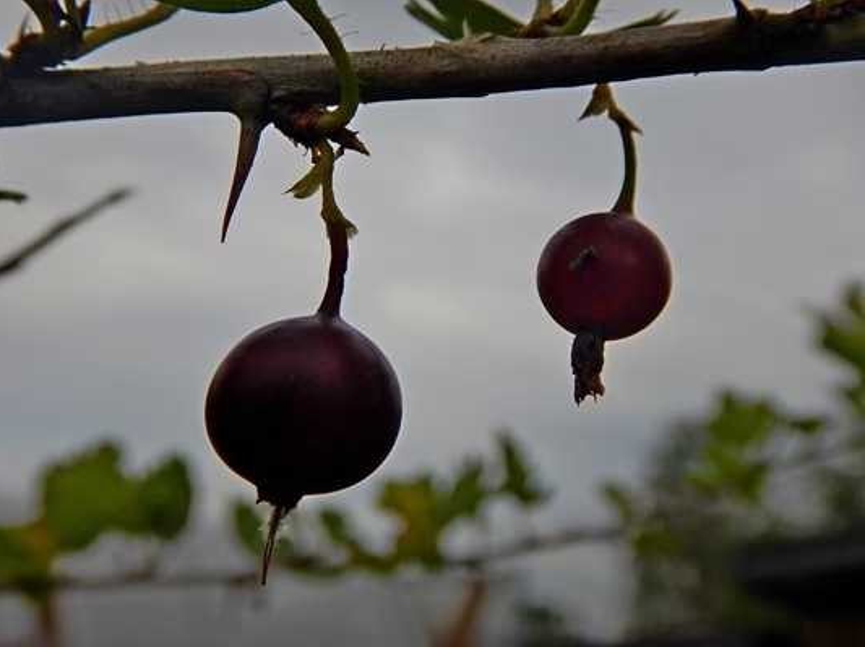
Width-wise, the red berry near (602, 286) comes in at 11 millimeters.
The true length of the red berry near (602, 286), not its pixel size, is 17 millimeters.
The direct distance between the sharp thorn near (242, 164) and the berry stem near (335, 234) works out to 15 millimeters.
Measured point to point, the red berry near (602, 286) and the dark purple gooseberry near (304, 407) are 30 millimeters apart.
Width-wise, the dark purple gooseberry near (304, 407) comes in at 15 millimeters.
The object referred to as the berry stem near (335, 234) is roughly 14 millimeters long.
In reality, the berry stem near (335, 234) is 2 millimeters wide.
